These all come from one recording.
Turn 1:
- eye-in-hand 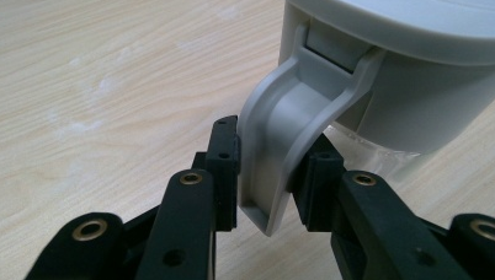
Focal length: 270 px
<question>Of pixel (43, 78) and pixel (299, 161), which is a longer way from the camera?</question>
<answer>pixel (43, 78)</answer>
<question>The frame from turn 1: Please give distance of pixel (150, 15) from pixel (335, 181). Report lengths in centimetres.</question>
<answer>~26.3 centimeters</answer>
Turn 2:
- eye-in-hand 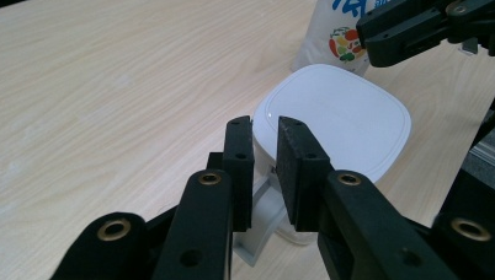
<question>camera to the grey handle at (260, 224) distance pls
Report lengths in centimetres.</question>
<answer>~14.7 centimeters</answer>
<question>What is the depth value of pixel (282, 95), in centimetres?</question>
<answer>~15.2 centimeters</answer>
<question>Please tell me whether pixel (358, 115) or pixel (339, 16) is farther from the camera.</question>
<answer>pixel (339, 16)</answer>
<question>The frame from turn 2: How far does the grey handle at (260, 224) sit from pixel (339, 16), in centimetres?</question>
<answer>~22.2 centimeters</answer>
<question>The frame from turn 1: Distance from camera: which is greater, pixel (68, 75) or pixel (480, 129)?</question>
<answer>pixel (68, 75)</answer>
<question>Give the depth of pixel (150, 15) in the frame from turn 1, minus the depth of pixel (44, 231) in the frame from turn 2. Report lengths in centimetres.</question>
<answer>5.6 centimeters</answer>
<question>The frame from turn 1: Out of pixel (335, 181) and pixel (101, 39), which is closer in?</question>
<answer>pixel (335, 181)</answer>
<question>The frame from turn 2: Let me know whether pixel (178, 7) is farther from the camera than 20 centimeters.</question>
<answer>yep</answer>
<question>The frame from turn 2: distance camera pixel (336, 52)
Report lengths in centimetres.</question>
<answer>~29.2 centimeters</answer>
